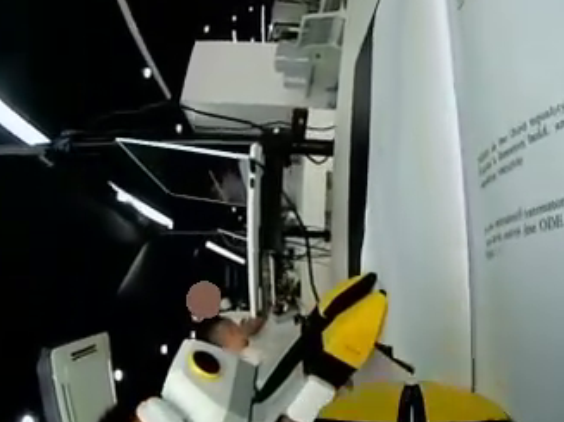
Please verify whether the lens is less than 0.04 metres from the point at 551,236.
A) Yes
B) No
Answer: B)
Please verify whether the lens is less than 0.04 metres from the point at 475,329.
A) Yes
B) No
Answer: B)
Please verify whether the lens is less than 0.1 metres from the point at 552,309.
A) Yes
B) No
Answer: A)
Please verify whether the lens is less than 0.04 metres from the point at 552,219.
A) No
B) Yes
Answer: A)
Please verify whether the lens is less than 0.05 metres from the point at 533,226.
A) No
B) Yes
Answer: A)
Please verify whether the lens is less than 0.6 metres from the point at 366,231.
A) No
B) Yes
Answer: B)
